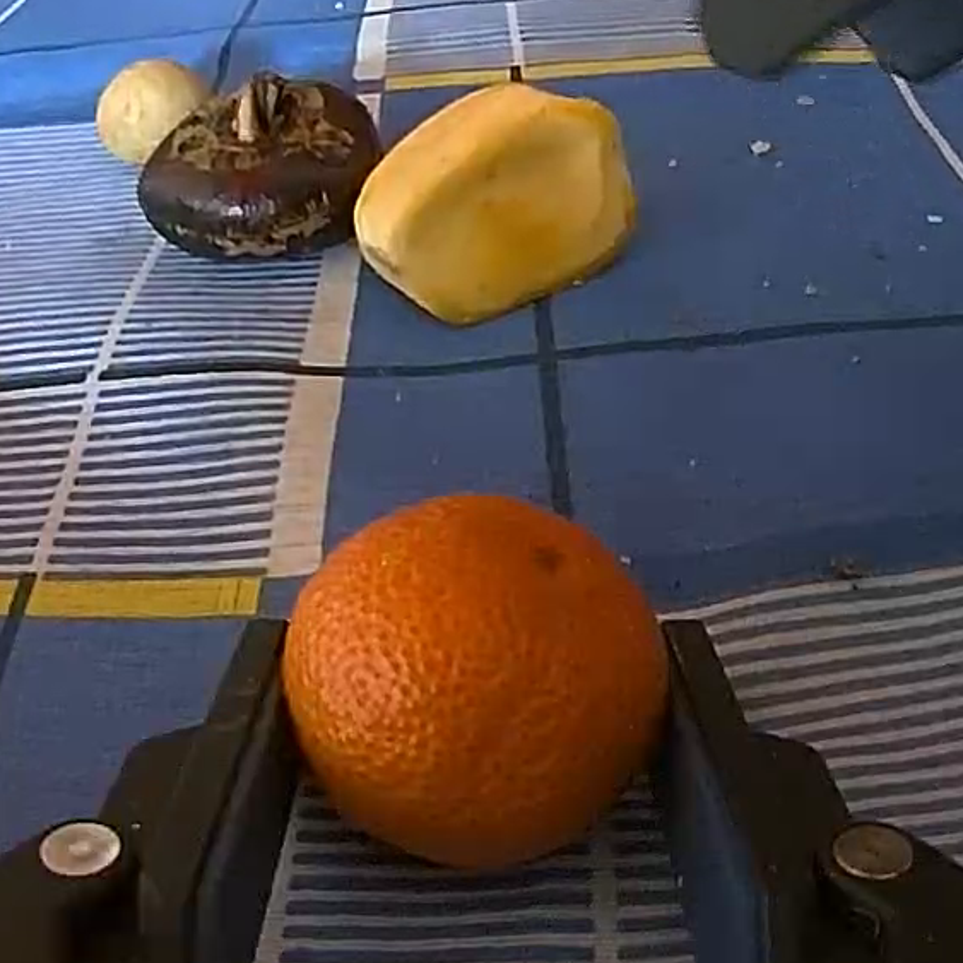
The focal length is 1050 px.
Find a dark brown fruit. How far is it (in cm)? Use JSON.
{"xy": [264, 166], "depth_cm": 19.0}
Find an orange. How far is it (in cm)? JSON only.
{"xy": [472, 652], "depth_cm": 9.1}
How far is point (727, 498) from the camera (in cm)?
14.5
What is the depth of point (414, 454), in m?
0.158
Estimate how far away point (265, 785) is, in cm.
9.0
